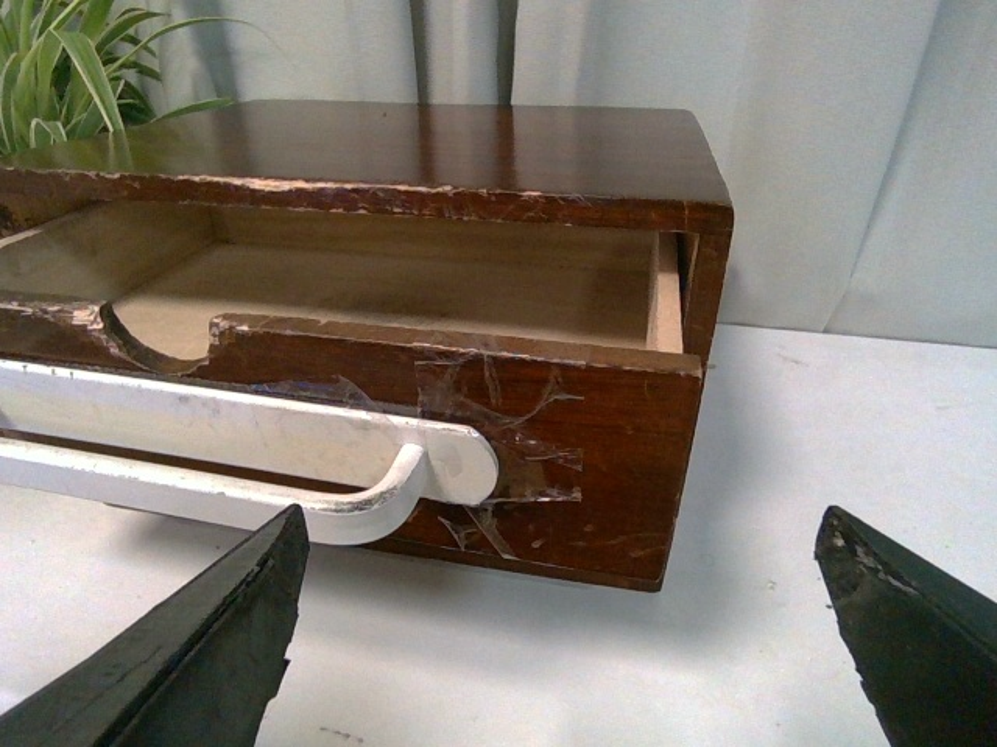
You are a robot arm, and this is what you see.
### Tell me the along-axis distance from the gripper's tips to the handle at (250, 450). Use centimetres.
8.4 cm.

### Tell me the along-axis distance from the gripper's tips to the drawer at (609, 444). Use centimetres.
6.3 cm.

### Do I correct left or right to get aligned with the handle at (250, 450)?
Left.

### Horizontal alignment with the drawer at (609, 444) requires moving which way, left or right?
Right.

